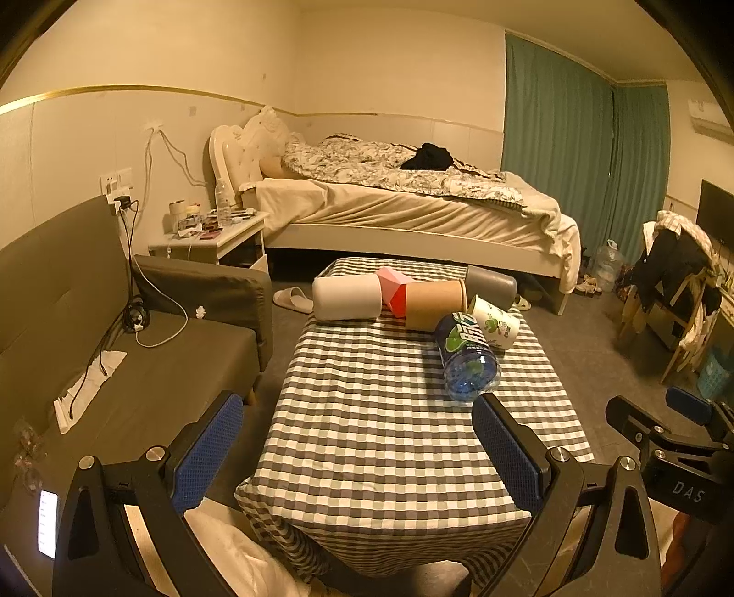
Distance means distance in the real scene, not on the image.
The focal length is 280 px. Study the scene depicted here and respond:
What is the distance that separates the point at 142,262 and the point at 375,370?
902mm

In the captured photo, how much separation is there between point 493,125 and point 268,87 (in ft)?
6.995

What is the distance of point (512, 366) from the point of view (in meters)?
0.369

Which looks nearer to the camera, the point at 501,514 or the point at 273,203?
the point at 501,514

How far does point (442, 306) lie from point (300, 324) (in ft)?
3.012

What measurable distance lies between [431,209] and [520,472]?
1.383 metres

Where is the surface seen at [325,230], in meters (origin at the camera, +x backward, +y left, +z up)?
(-1.375, 0.155, 0.422)

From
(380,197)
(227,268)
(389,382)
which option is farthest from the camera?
(380,197)

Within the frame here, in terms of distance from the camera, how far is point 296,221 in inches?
54.58

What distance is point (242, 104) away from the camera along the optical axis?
54.00 inches

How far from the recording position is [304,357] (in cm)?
37.7

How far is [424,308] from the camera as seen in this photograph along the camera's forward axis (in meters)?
0.394

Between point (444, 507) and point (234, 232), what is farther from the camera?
point (234, 232)

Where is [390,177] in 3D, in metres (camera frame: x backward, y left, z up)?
(-1.363, -0.182, 0.728)

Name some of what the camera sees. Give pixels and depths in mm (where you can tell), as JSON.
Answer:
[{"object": "cluttered nightstand", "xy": [216, 239], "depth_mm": 934}, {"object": "blue clear plastic cup", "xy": [468, 363]}, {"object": "pink box", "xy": [395, 287], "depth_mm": 447}, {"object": "brown paper cup", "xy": [434, 306], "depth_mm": 390}, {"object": "white cup", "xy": [347, 299], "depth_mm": 421}, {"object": "grey cup", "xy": [491, 283], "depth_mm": 474}]

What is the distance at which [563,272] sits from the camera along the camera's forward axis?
4.266 ft

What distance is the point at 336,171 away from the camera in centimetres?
144.7

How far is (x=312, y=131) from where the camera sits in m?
2.381
